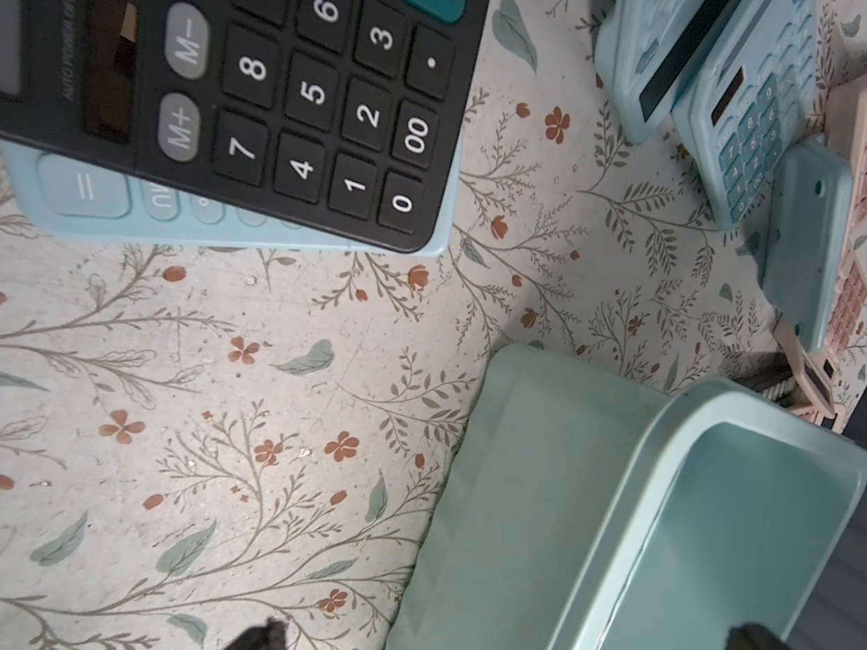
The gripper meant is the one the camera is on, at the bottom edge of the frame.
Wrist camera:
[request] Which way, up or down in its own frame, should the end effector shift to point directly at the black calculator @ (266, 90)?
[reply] up
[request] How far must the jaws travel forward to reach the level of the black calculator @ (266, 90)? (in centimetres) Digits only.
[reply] 10.1
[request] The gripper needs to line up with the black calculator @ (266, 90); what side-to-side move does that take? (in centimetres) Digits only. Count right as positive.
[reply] -7.0
